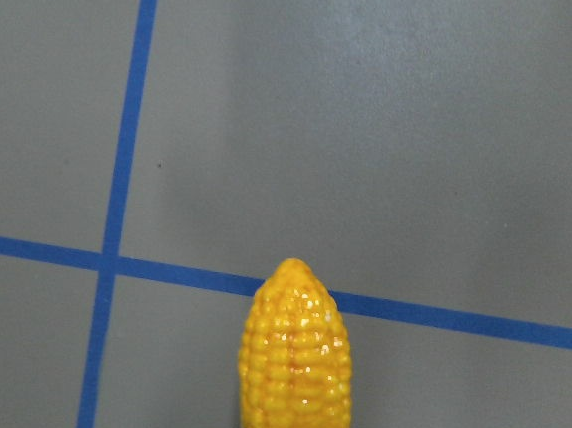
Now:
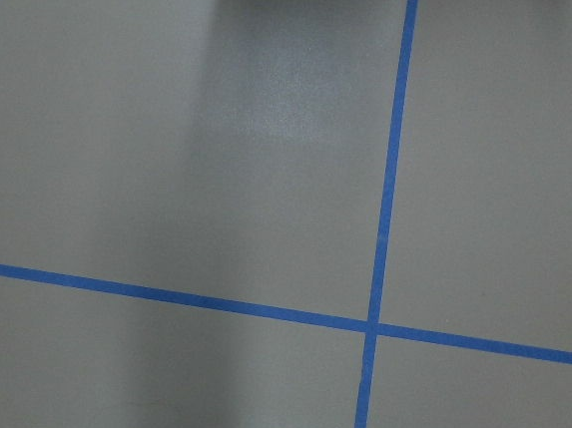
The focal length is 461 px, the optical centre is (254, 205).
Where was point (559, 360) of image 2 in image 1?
out of view
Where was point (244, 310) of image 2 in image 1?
out of view
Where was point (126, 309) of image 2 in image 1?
[456, 354]
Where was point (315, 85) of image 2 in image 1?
out of view
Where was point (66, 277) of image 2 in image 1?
[344, 297]
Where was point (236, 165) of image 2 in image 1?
out of view
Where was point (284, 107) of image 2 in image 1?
out of view
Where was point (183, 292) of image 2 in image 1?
[560, 326]
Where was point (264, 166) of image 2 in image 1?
out of view
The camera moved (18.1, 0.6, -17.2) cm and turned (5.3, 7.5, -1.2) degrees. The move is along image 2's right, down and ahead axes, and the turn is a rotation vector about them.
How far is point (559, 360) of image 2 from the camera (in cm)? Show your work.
In image 1: out of view, so can't triangulate
Estimated depth ≈ 39.8 cm
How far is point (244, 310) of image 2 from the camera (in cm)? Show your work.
In image 1: out of view, so can't triangulate
Estimated depth ≈ 40.4 cm
